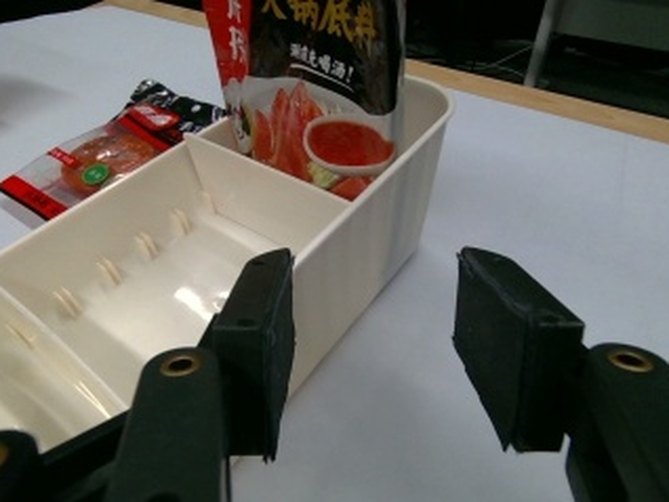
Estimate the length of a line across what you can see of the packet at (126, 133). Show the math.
Actual span: about 15.0 cm
Endpoints: (17, 200), (185, 97)
Span in pixels = sqrt((185 - 17)^2 + (200 - 97)^2) = 197 px
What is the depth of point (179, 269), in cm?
26.2
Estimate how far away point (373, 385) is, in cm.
21.3
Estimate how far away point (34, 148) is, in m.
0.365
